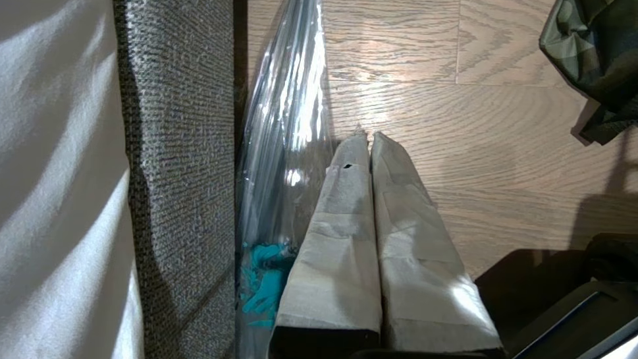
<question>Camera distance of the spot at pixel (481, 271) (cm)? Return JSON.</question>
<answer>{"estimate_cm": 56.7}</answer>
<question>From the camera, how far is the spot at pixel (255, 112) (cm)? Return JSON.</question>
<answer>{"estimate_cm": 51.1}</answer>
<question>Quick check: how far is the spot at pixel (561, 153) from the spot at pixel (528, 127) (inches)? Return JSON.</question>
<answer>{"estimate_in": 2.2}</answer>
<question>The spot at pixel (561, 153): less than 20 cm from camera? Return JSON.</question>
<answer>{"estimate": false}</answer>
